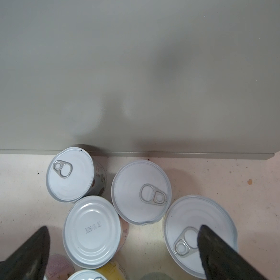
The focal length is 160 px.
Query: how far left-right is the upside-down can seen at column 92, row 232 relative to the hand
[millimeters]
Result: About 33 millimeters left.
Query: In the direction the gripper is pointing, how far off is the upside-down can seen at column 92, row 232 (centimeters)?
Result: Roughly 6.9 centimeters ahead of the tips.
